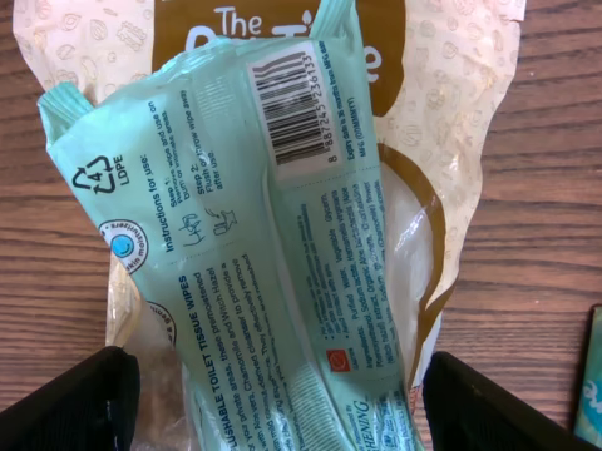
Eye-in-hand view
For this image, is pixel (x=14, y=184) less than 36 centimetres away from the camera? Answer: Yes
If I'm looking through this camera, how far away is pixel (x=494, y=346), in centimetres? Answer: Approximately 15.8 centimetres
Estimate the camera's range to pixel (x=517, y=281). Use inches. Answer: Approximately 6.0 inches
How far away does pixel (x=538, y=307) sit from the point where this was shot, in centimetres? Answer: Approximately 15.5 centimetres
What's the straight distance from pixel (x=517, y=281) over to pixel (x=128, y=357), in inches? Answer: Approximately 5.3 inches
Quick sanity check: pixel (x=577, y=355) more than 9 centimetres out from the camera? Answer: Yes
